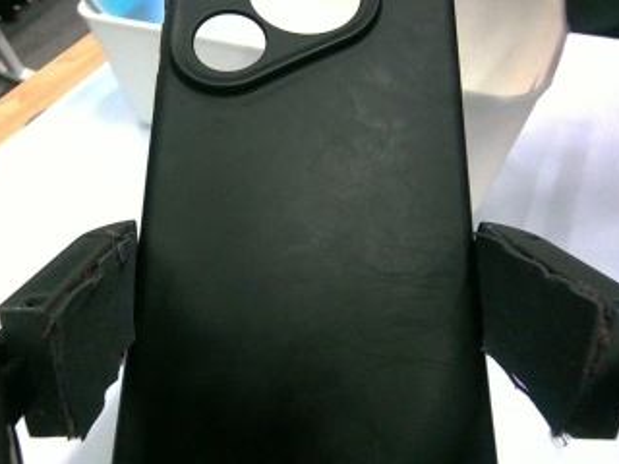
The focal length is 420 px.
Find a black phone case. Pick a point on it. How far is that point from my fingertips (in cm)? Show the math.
Where the fingertips would meet: pixel (300, 260), depth ≈ 11.4 cm
Black phone case: pixel (306, 360), depth ≈ 8.3 cm
Forward = object depth - fingertip depth = 8.3 - 11.4 = -3.1 cm
Right of the fingertips ≈ -0.1 cm
Down from the fingertips ≈ 1.8 cm
Distance = √(forward² + right² + down²) = √((-3.1)² + (-0.1)² + 1.8²) = 3.6 cm
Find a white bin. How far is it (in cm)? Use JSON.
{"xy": [511, 29], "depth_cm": 23.1}
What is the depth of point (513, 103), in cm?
17.6
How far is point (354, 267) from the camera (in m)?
0.087
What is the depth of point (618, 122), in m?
0.287
